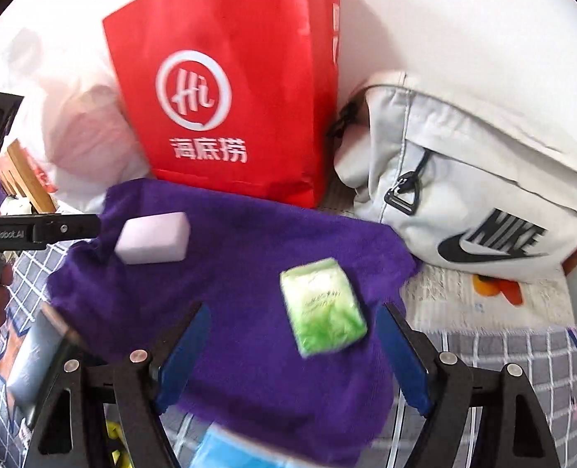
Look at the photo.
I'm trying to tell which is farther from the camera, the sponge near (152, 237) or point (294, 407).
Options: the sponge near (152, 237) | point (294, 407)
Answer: the sponge near (152, 237)
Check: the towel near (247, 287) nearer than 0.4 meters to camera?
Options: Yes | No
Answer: Yes
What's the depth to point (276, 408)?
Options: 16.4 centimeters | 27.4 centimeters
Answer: 16.4 centimeters
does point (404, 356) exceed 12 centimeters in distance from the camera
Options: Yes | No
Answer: No
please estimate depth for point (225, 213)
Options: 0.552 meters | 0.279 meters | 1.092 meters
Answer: 0.279 meters
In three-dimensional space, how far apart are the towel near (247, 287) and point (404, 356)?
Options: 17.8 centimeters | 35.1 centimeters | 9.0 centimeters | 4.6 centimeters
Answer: 17.8 centimeters
